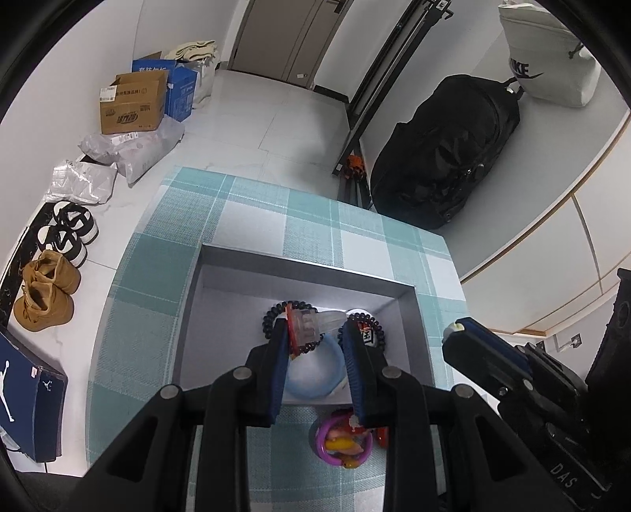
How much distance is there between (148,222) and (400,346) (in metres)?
0.27

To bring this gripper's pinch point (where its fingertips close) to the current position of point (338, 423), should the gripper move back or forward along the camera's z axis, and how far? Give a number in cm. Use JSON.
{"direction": "forward", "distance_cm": 3.2}

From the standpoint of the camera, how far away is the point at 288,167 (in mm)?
1050

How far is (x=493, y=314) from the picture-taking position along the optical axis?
66.8 cm

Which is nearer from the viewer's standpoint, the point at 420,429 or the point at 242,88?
the point at 420,429

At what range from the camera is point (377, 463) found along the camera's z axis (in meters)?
0.16

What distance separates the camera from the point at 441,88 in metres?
0.40

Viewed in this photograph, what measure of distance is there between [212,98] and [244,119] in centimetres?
37.3

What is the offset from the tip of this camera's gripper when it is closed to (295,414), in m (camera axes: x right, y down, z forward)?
(-0.015, 0.081, 0.037)

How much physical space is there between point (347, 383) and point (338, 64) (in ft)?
8.04

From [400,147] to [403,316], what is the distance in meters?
0.48

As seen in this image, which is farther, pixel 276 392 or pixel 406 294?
pixel 406 294

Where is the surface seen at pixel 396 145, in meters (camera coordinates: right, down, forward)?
(0.208, -0.316, 0.543)

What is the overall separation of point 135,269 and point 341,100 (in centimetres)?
245.4

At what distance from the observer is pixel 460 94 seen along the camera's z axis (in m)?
0.34

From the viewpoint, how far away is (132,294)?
163mm

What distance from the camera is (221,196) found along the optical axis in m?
0.26

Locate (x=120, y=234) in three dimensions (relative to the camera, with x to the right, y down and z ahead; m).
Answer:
(-0.617, -0.107, 0.581)

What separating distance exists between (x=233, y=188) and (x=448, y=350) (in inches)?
10.84

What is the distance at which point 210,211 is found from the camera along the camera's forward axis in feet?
0.79

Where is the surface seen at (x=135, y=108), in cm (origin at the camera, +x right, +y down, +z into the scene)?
(-66.6, -59.7, 56.4)

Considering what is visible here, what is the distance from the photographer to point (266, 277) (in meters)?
0.19

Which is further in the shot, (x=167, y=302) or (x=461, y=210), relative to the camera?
(x=461, y=210)

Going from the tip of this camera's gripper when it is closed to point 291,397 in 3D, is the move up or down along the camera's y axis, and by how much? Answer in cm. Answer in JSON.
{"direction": "down", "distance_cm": 6.6}

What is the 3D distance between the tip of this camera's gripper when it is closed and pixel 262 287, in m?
0.08

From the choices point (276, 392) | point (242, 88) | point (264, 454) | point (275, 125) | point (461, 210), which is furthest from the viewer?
point (242, 88)

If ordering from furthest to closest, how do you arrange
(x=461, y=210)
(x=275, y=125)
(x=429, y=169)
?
(x=275, y=125)
(x=461, y=210)
(x=429, y=169)
